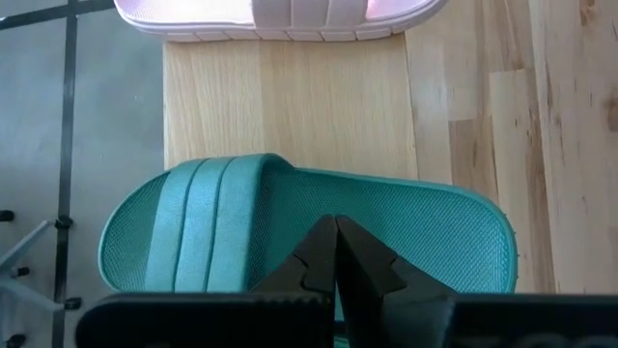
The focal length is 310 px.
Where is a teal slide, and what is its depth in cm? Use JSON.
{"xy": [207, 227], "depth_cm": 16.8}
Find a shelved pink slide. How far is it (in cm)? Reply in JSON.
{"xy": [185, 23], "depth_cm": 22.5}
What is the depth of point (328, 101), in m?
0.215
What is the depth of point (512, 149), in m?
0.319
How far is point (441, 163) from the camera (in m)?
0.335
